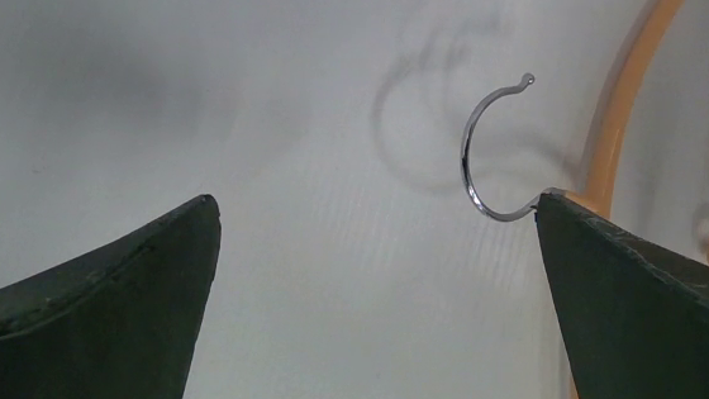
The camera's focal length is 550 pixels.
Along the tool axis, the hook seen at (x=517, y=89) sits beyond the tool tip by 8.0 centimeters.
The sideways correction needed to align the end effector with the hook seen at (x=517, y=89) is 5.8 centimeters right.
